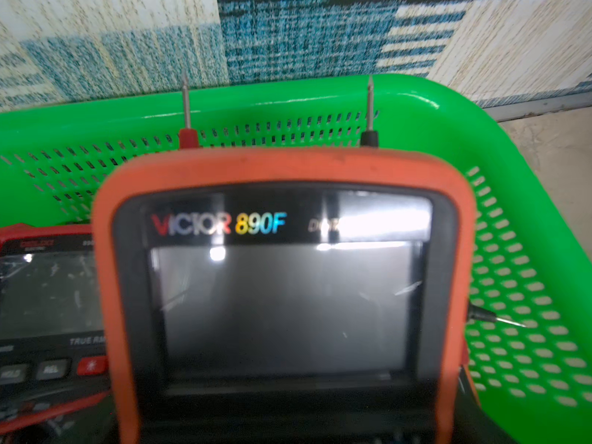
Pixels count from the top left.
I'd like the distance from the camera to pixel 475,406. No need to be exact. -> 6 centimetres.
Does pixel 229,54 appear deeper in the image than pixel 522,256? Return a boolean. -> True
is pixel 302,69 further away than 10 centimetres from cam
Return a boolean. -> True
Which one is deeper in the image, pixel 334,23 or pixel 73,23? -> Pixel 334,23.
